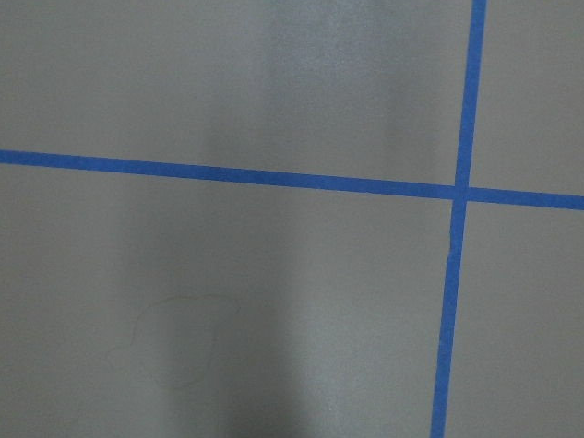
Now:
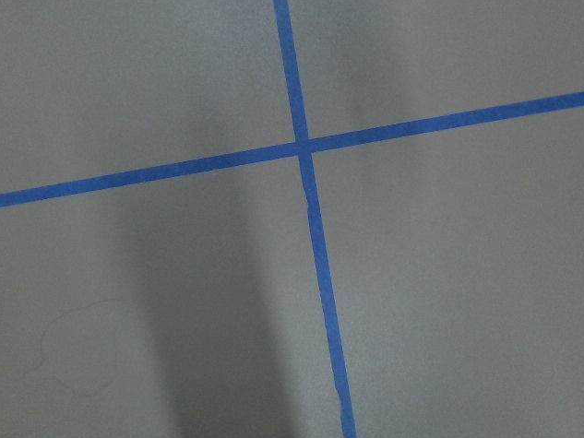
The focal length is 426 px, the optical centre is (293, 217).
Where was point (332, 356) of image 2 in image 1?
[434, 406]
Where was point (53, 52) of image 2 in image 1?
[235, 35]
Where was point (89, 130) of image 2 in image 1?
[250, 121]
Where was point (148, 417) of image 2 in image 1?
[228, 422]
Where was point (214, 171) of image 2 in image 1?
[365, 193]
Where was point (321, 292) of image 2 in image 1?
[440, 340]
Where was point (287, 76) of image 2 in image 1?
[463, 119]
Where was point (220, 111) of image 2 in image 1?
[388, 136]
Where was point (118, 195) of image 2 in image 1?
[262, 193]
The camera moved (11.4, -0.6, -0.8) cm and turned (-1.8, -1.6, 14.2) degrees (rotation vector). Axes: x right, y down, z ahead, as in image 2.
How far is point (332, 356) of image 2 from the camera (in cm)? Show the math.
Match in image 1: (434, 406)
Lens distortion: small
Corrected for the turn = (434, 406) rotated by (1.8, 1.6, -14.2) degrees = (486, 351)
Shift in x = 486 - 332 = 154 px
Pixels from centre = 486 - 293 = 193 px
Depth = (focal length * move right - pixels from centre * move ahead) / shift = (426 * 11.4 - 193 * (-0.8)) / 154 = (4856.4 - (-154.4)) / 154 = 5010.8 / 154 = 32.5 cm
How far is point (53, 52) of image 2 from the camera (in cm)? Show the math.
Match in image 1: (235, 35)
Lens distortion: small
Corrected for the turn = (235, 35) rotated by (1.8, 1.6, -14.2) degrees = (201, 39)
Shift in x = 201 - 53 = 148 px
Pixels from centre = 201 - 293 = -92 px
Depth = (focal length * move right - pixels from centre * move ahead) / shift = (426 * 11.4 - (-92) * (-0.8)) / 148 = (4856.4 - 73.6) / 148 = 4782.8 / 148 = 32.3 cm
